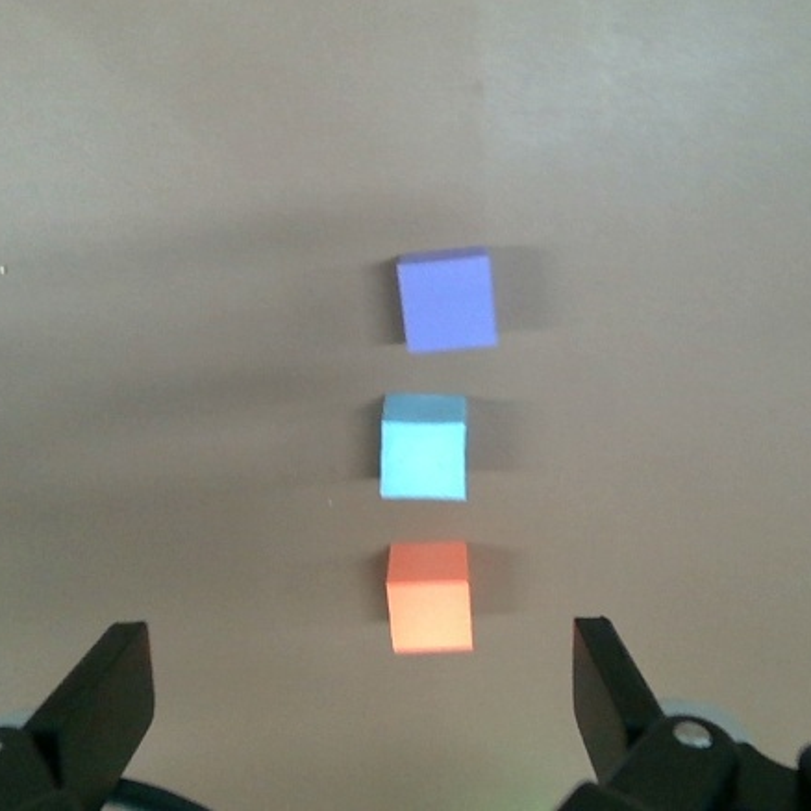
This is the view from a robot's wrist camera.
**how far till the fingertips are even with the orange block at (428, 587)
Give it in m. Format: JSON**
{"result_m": 0.366}

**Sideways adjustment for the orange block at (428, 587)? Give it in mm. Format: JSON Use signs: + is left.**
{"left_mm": -28}

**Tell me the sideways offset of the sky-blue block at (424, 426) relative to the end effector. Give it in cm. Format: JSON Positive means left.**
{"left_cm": -2.4}

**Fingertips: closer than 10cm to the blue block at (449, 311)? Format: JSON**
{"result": false}

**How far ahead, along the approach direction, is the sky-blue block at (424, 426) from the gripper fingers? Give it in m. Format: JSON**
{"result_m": 0.339}

